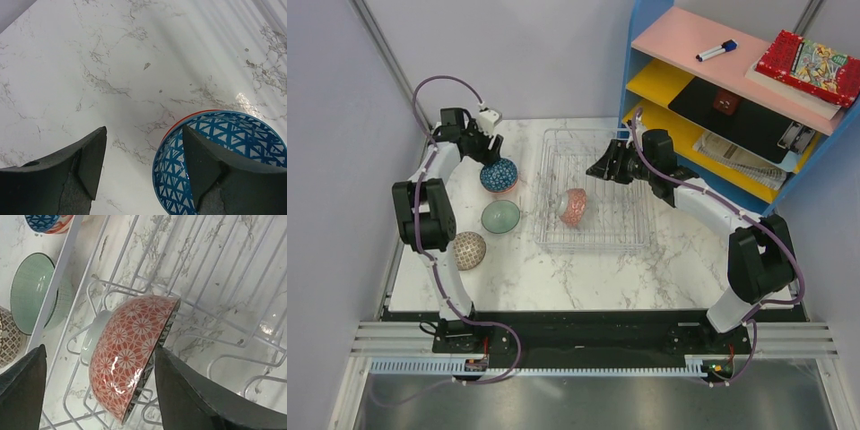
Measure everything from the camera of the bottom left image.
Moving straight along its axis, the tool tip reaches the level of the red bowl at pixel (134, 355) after 3.9 centimetres.
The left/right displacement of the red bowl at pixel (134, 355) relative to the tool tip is 2.3 centimetres to the right.
